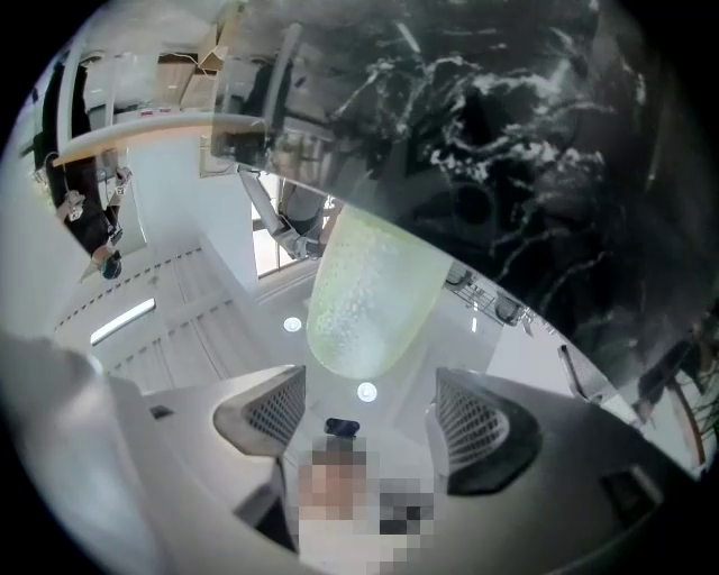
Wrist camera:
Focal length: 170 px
Is point (x=309, y=365) more distant from the camera than 1.4 m? (Y/N)
Y
